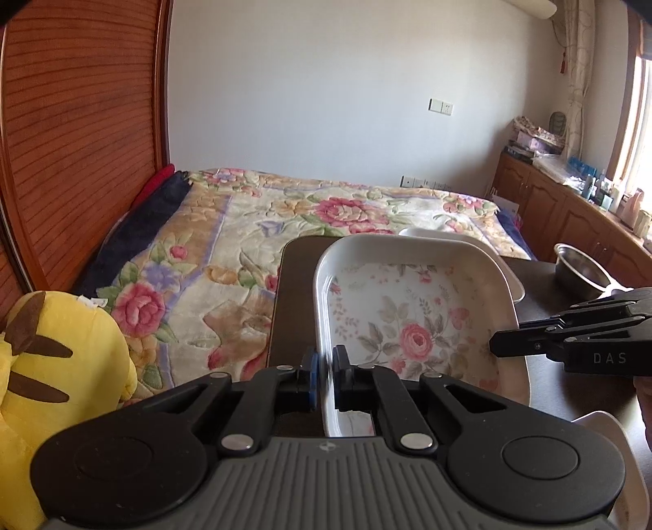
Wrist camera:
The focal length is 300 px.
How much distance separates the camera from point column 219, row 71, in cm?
148.2cm
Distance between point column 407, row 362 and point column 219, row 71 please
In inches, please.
80.3in
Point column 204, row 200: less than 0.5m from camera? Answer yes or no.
no
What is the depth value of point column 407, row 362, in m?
0.180m
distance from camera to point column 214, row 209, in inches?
35.4in
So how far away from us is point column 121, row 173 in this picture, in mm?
689mm
